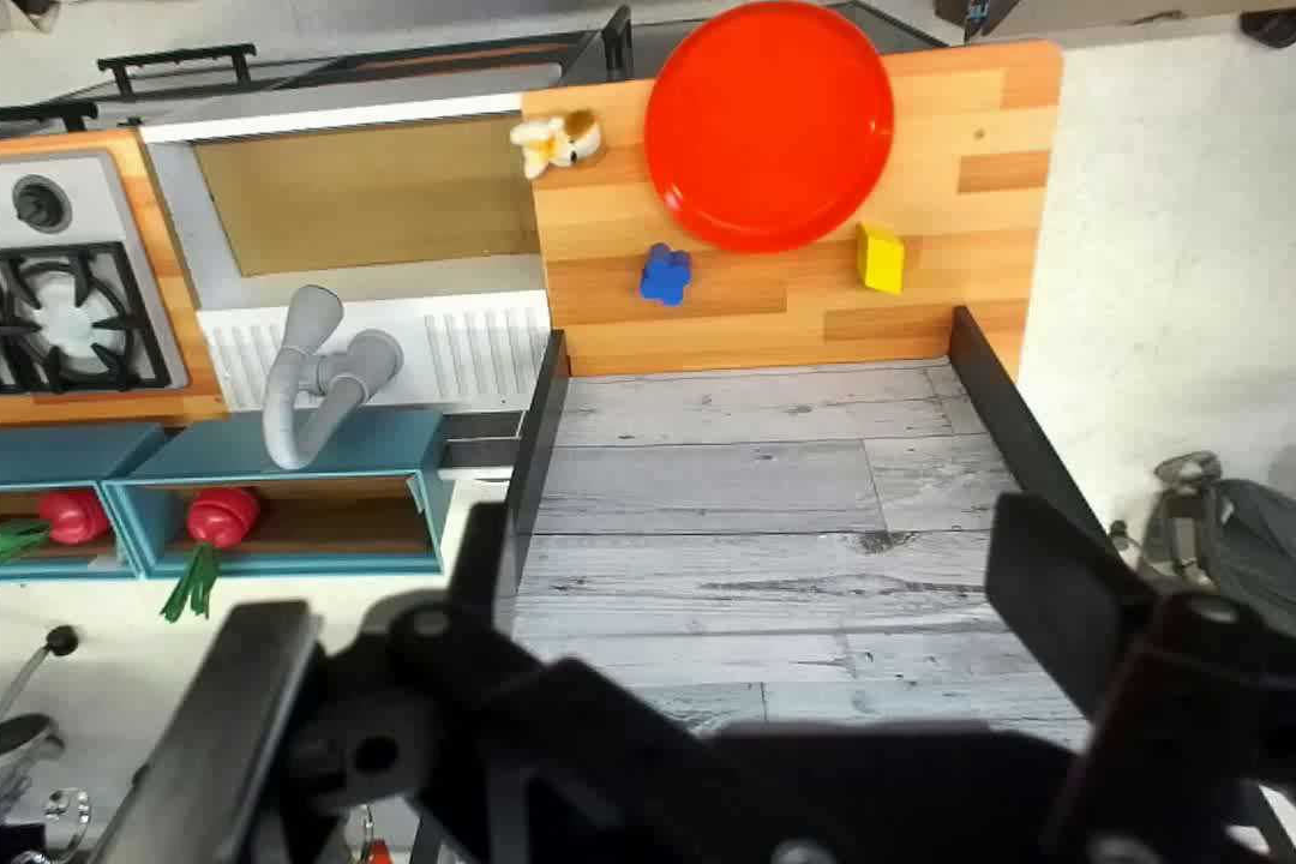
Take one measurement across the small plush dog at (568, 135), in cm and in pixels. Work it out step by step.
True size: about 6.3 cm
Opposite edges: (523, 152), (599, 124)
Apparent size = sqrt((599 - 523)^2 + (152 - 124)^2) = 81 px
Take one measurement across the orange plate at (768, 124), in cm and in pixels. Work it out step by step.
True size: about 17.8 cm
Opposite edges: (645, 126), (892, 126)
Apparent size = 892 - 645 = 247 px
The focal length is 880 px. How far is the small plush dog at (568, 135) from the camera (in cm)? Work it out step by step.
Distance from the camera = focal length * true size / apparent size = 880 * 6.3 / 81 = 68.4 cm
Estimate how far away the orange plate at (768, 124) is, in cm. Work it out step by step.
Distance from the camera = focal length * true size / apparent size = 880 * 17.8 / 247 = 63.4 cm
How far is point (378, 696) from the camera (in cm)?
11.1
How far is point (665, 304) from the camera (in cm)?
74.0
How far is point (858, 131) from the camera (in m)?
0.64
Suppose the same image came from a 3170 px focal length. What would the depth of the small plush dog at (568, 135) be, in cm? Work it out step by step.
Distance from the camera = focal length * true size / apparent size = 3170 * 6.3 / 81 = 246.6 cm
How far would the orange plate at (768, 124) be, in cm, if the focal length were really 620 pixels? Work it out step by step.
Distance from the camera = focal length * true size / apparent size = 620 * 17.8 / 247 = 44.7 cm
